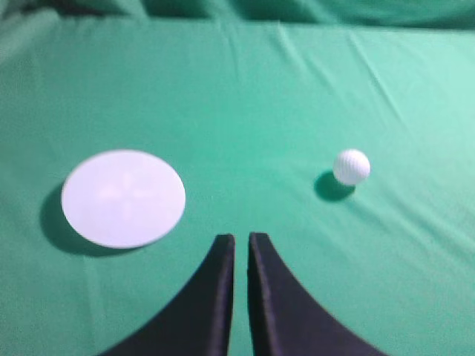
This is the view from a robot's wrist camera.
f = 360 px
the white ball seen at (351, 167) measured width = 0.039 m
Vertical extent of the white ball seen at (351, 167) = 0.039 m
